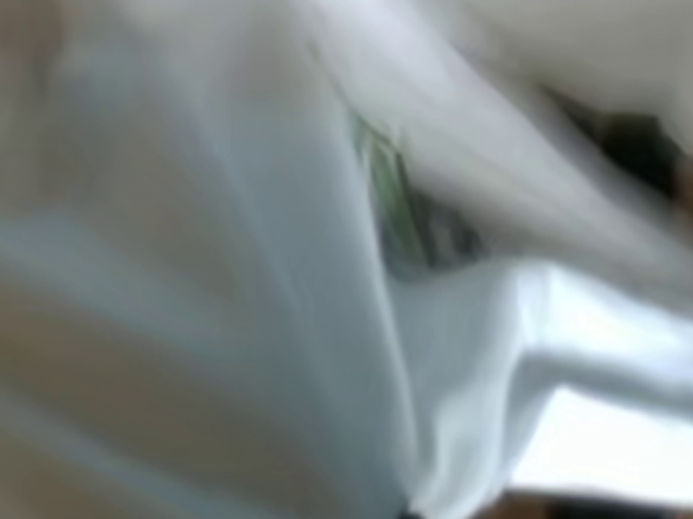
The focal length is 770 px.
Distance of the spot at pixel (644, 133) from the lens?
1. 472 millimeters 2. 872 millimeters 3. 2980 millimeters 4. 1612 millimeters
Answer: 2.
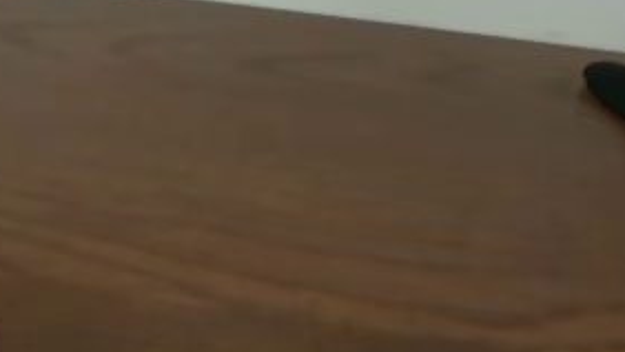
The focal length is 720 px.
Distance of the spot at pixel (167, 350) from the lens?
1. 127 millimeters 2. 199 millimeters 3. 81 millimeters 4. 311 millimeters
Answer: 4.
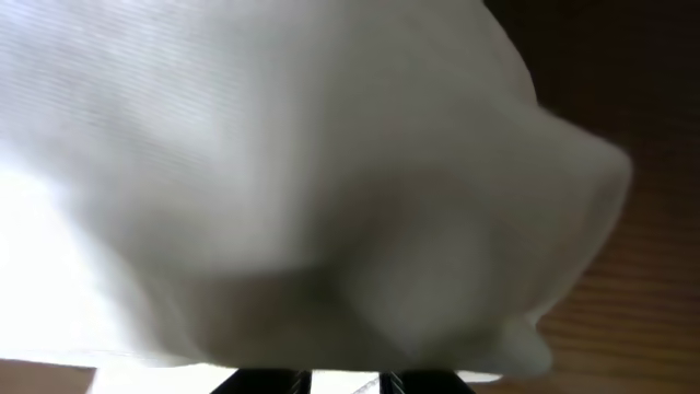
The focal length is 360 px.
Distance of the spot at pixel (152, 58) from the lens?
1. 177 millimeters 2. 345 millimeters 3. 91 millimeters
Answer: 3.
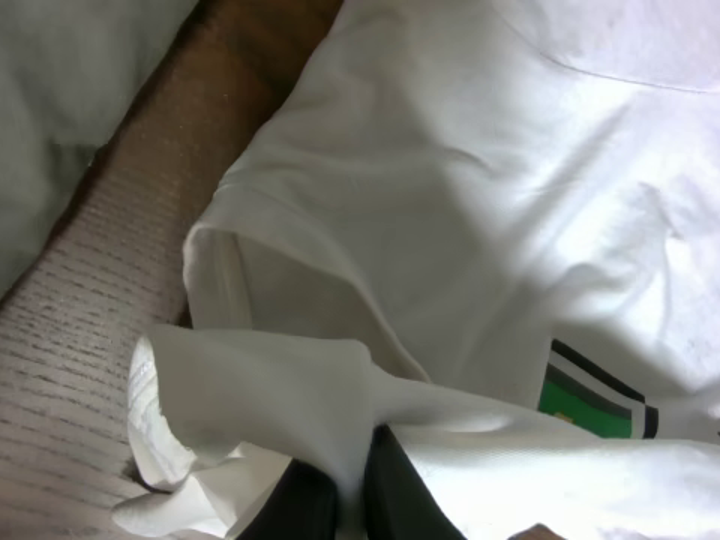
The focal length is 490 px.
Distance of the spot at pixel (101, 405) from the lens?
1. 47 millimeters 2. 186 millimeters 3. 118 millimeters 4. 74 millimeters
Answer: 2.
